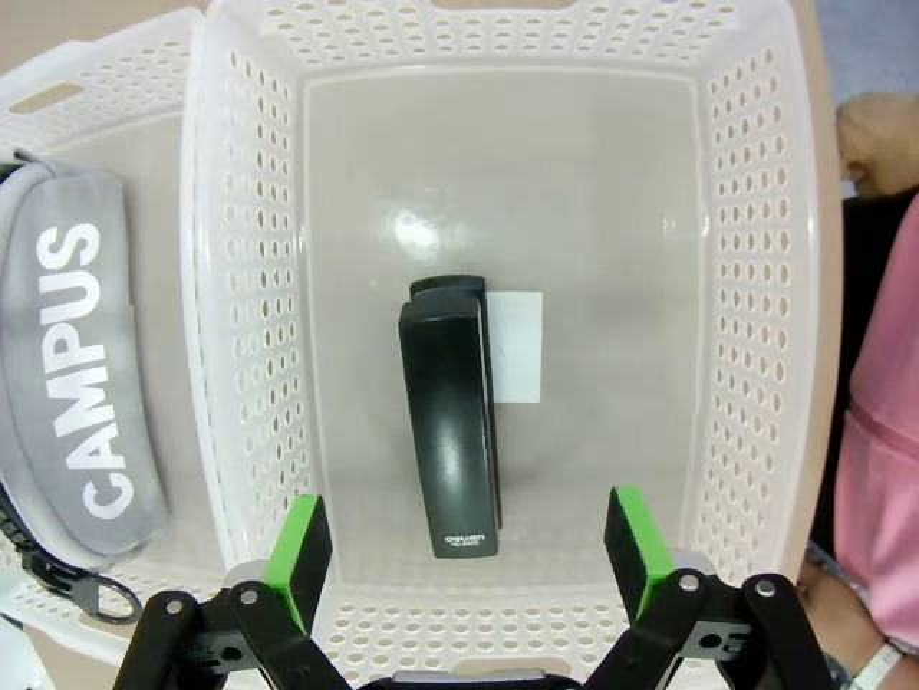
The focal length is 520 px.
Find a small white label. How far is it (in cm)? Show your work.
Location: (516, 347)
Endpoints: (514, 292), (514, 403)
Span in the image = 403 - 292 = 111 px
True span ≈ 5.0 cm
Distance from the camera = focal length × true span / span in the image = 520 × 5.0 / 111 = 23.4 cm
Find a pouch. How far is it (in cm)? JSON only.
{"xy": [79, 373], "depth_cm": 20.7}
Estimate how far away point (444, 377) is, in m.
0.18
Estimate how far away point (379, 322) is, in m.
0.23
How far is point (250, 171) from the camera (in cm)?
18.1
